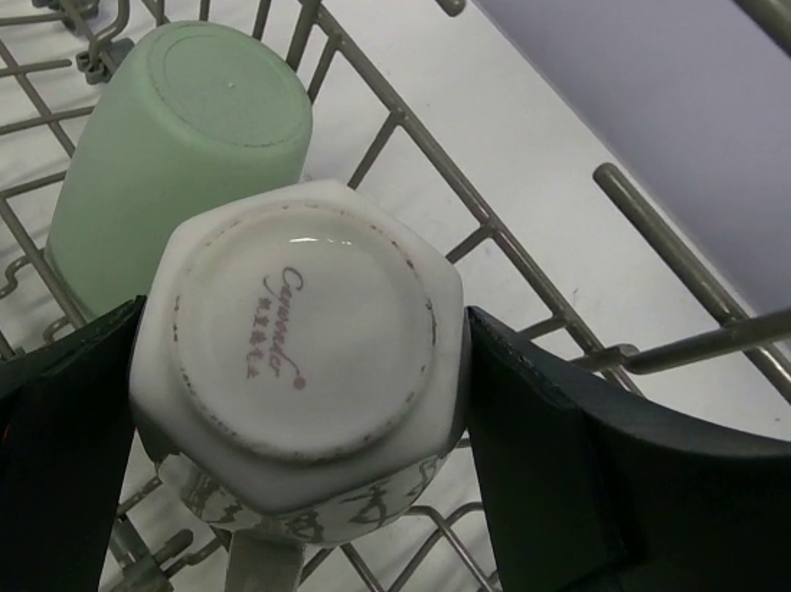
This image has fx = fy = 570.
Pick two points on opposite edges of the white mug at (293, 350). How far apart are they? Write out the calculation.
Real size ≈ 7.3 cm
Opposite edges: (210, 212), (394, 518)
Size in the image = √((394 - 210)² + (518 - 212)²) = 357 px
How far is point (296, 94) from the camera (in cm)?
16.3
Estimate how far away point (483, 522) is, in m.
0.276
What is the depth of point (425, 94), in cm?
37.8
